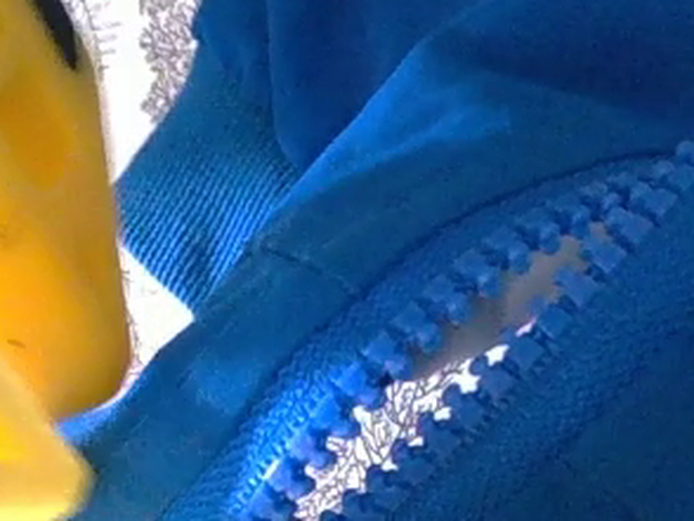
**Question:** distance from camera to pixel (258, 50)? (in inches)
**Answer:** It's 6.7 in away.

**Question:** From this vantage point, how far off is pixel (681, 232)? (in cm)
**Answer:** Approximately 10.2 cm.

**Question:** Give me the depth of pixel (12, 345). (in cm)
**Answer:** Looks like 9.6 cm.

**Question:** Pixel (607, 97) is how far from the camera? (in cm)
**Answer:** The camera is 12.8 cm from pixel (607, 97).

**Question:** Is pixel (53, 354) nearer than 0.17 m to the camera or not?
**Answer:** yes

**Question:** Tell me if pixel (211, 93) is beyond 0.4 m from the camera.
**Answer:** no

